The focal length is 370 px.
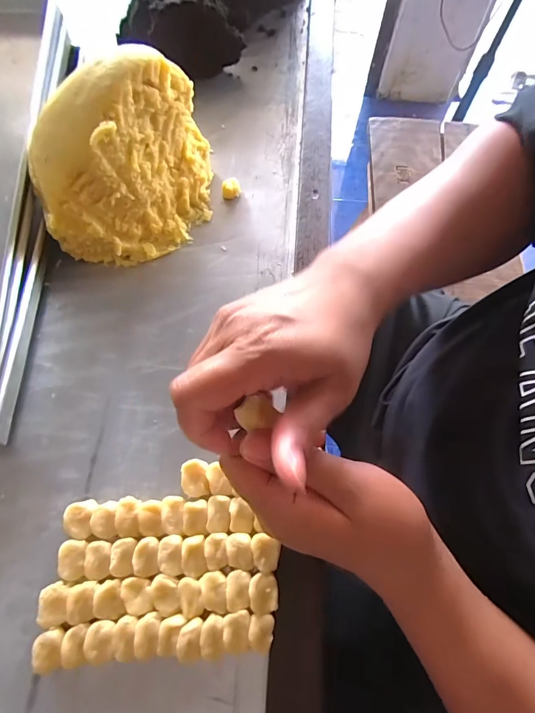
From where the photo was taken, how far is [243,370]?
17.9 centimetres

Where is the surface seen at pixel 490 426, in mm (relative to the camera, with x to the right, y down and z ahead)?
(153, 48, 257)

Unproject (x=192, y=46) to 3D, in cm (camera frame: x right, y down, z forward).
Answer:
(-9.7, -40.0, 48.2)

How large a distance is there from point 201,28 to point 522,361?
53.0 cm

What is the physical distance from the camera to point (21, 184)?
34.3cm

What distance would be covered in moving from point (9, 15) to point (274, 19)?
344mm

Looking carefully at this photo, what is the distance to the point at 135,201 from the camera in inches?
13.94

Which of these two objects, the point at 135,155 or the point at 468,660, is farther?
the point at 135,155

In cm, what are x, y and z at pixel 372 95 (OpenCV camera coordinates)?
(45.2, -112.4, 160.6)

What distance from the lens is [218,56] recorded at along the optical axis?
492 mm

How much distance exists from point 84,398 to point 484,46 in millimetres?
2136

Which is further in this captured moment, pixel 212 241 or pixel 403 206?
pixel 212 241

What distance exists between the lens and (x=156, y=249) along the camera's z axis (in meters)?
0.39

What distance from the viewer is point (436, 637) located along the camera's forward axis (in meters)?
0.20

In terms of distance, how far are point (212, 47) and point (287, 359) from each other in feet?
1.66

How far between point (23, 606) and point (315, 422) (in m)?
0.25

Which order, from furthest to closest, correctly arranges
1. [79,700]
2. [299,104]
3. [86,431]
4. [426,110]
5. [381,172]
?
1. [426,110]
2. [381,172]
3. [299,104]
4. [86,431]
5. [79,700]

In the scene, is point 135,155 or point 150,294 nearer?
point 135,155

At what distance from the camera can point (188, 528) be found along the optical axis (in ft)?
0.90

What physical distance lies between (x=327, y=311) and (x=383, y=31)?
1753 millimetres

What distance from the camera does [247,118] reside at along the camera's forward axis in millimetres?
471

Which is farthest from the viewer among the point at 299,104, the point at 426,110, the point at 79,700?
the point at 426,110

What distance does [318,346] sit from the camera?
0.625ft
